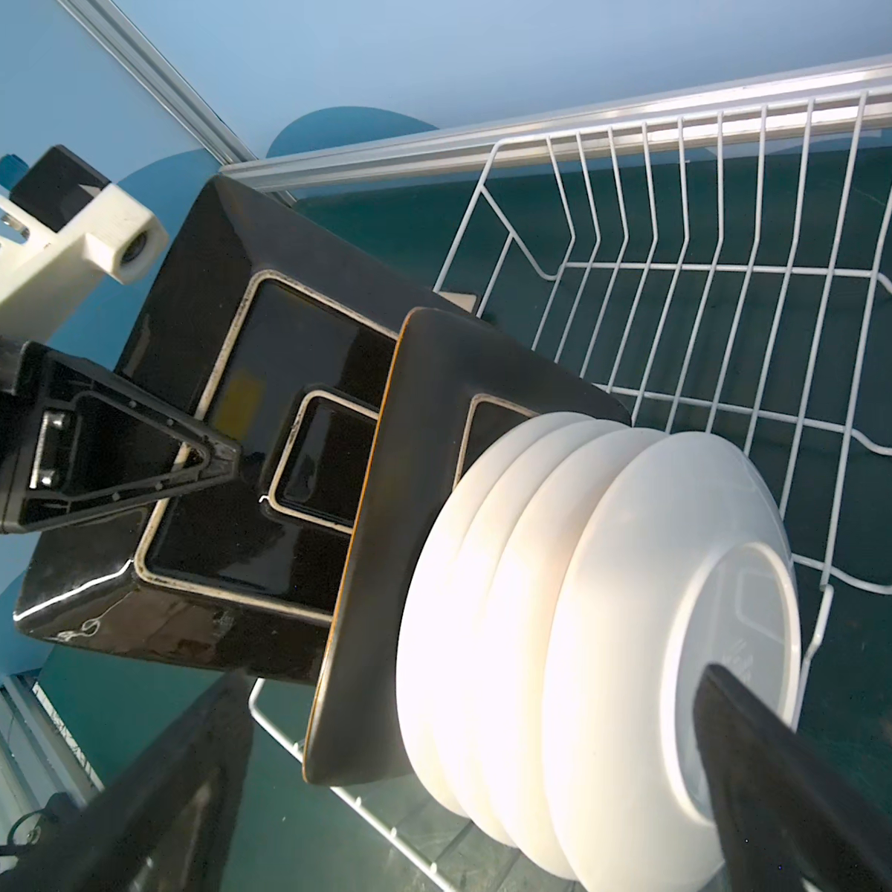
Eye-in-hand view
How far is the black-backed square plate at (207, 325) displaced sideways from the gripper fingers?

Left 11.9 cm.

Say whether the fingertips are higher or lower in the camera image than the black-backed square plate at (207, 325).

Lower.

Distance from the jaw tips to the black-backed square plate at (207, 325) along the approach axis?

16.3 cm.

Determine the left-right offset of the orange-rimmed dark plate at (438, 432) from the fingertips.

Left 1.1 cm.

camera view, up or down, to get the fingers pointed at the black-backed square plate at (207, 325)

Up.

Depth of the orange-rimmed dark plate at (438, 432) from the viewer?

22.7 cm.

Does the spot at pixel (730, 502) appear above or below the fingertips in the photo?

Above.

